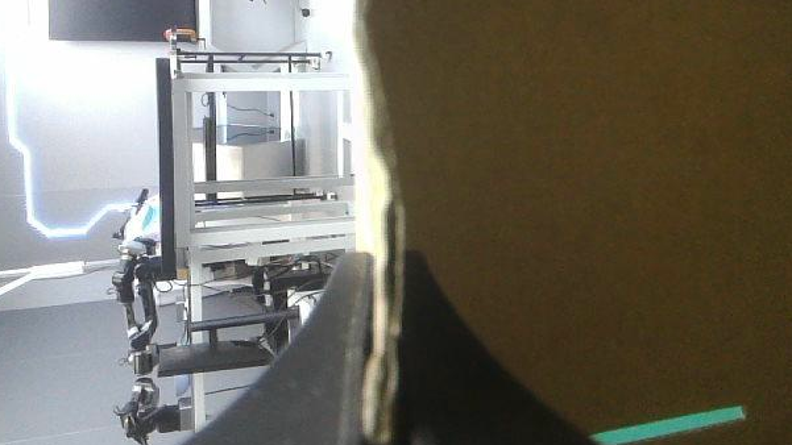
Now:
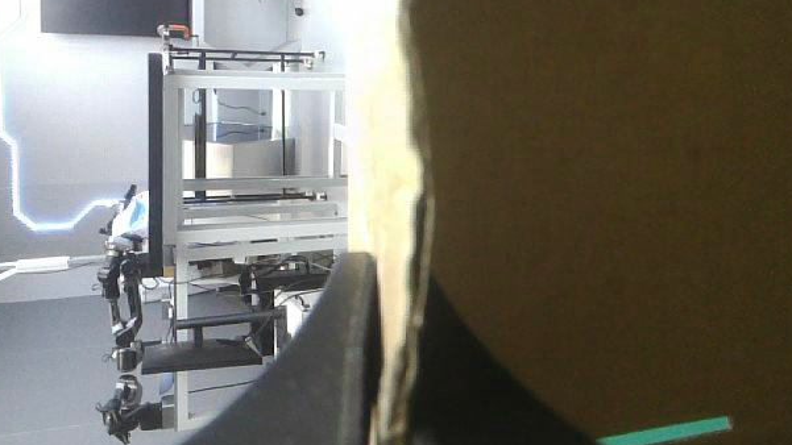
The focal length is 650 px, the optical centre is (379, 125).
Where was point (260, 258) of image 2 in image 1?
[272, 259]
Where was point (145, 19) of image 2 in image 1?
[153, 23]
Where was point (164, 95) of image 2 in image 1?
[172, 99]
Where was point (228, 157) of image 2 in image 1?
[238, 159]
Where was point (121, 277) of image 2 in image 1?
[136, 280]
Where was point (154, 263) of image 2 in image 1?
[168, 267]
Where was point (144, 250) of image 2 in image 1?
[157, 254]
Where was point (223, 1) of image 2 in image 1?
[229, 4]
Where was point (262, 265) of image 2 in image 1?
[275, 265]
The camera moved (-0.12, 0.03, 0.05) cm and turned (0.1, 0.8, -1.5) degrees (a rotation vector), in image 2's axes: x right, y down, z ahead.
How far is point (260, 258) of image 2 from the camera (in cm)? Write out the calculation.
In image 1: (272, 259)
Lens distortion: small
Corrected for the turn = (272, 259) rotated by (-0.1, -0.8, 1.5) degrees = (259, 258)
Disparity in x = 259 − 260 = -1 px, too small to triangulate
Depth by eye ≈ 350.0 cm
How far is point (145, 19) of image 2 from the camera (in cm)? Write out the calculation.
In image 1: (153, 23)
Lens distortion: small
Corrected for the turn = (153, 23) rotated by (-0.1, -0.8, 1.5) degrees = (146, 18)
Disparity in x = 146 − 145 = 1 px, too small to triangulate
Depth by eye ≈ 513.0 cm
